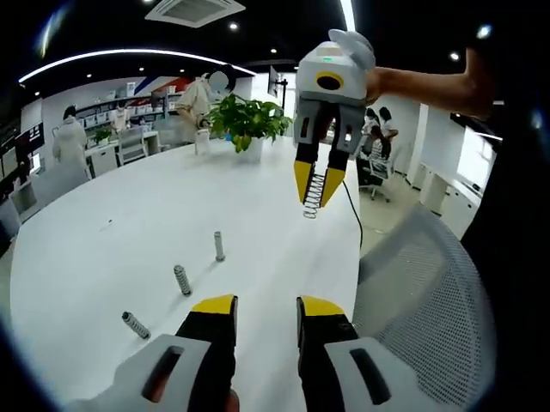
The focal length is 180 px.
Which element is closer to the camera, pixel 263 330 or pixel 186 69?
pixel 263 330

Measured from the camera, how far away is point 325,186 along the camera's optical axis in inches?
7.52

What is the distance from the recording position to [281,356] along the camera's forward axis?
6.77 inches

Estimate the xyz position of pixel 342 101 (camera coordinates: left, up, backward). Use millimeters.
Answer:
(-80, 126, -164)

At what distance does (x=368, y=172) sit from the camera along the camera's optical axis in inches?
106.33

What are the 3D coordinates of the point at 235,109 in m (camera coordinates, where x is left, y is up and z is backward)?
(0.152, 0.449, -0.674)

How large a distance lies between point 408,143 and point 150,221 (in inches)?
229.12

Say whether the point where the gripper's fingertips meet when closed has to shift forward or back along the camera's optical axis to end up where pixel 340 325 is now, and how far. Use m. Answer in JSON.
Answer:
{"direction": "back", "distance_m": 0.046}

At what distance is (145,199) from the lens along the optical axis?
471 millimetres

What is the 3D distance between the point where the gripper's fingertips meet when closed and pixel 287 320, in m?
0.137

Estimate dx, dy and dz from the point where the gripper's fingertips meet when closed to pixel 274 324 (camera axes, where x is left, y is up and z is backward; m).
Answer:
(-0.002, -0.090, -0.098)

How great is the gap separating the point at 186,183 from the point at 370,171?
274.8 centimetres

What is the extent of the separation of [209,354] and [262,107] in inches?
31.92

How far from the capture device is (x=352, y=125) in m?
0.172

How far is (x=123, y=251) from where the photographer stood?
0.282m

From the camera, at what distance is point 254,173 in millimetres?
710

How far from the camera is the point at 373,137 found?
2506 millimetres

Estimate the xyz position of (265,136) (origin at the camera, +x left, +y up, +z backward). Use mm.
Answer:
(26, 369, -801)

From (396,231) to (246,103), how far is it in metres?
0.748

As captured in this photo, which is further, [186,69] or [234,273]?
[186,69]

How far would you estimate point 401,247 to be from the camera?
25.5 cm

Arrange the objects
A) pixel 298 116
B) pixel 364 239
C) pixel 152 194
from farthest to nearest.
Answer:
pixel 364 239, pixel 152 194, pixel 298 116

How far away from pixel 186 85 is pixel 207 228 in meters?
6.575

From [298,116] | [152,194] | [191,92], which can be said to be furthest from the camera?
[191,92]

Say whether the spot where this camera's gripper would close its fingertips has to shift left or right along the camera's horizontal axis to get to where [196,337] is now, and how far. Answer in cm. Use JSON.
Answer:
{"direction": "left", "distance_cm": 3.3}

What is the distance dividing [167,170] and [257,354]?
786 mm
